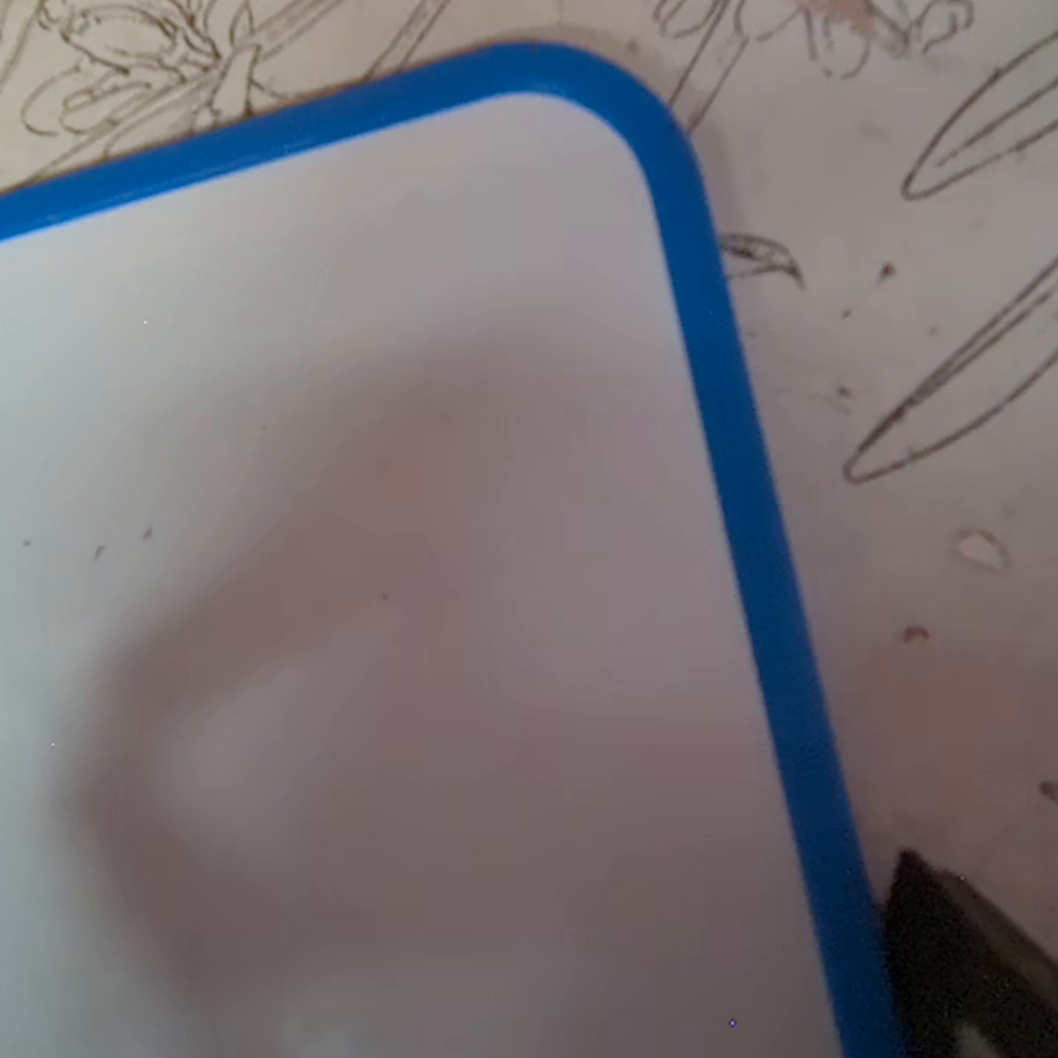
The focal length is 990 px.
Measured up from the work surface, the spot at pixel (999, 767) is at 0.0 cm.
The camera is 11.3 cm above the work surface.
